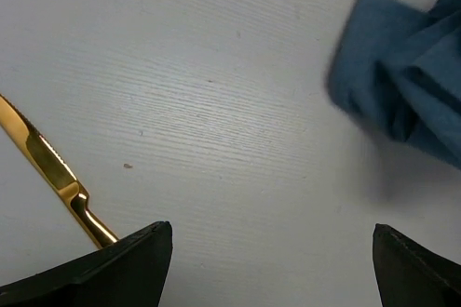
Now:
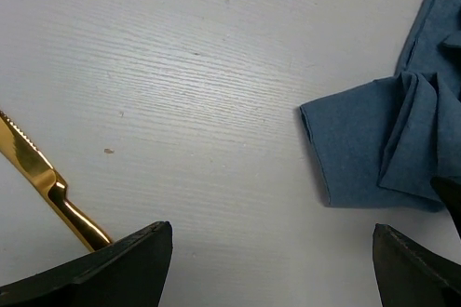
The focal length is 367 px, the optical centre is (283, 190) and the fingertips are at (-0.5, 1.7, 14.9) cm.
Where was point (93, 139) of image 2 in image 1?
[115, 155]
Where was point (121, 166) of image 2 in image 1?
[138, 181]
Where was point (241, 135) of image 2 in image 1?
[248, 155]
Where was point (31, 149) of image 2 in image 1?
[58, 162]
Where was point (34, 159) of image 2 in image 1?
[61, 171]
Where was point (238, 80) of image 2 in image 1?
[247, 105]
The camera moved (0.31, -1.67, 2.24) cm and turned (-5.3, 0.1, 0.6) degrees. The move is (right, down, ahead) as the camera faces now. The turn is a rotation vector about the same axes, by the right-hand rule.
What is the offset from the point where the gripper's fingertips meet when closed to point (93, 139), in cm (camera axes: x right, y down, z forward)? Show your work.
In image 1: (115, 155)
Lens distortion: small
Without the rotation = (115, 155) rotated by (5.3, -0.1, -0.6) degrees = (111, 122)
Disparity in x = 111 - 93 = 18 px
Pixels from centre = 111 - 283 = -172 px
Depth = (focal length × move right - pixels from centre × move ahead) / disparity = (367 × 0.31 - (-172) × 2.24) / 18 = (113.77 - (-385.28)) / 18 = 499.05 / 18 = 27.7 cm
Right of the camera ≈ -14.5 cm
Down from the camera ≈ -3.9 cm
Offset = (right, down, depth) - fingertips = (-14.5, -3.9, 27.7) - (-0.5, 1.7, 14.9) = (-14.0, -5.6, 12.8) cm
Is that point where the fingertips would close? no
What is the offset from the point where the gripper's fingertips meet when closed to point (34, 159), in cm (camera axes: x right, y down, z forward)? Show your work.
In image 1: (61, 171)
Lens distortion: small
Without the rotation = (61, 171) rotated by (5.3, -0.1, -0.6) degrees = (58, 139)
Disparity in x = 58 - 34 = 24 px
Pixels from centre = 58 - 283 = -225 px
Depth = (focal length × move right - pixels from centre × move ahead) / disparity = (367 × 0.31 - (-225) × 2.24) / 24 = (113.77 - (-504)) / 24 = 617.77 / 24 = 25.7 cm
Right of the camera ≈ -17.6 cm
Down from the camera ≈ -2.2 cm
Offset = (right, down, depth) - fingertips = (-17.6, -2.2, 25.7) - (-0.5, 1.7, 14.9) = (-17.1, -3.9, 10.8) cm
Is that point where the fingertips would close? no
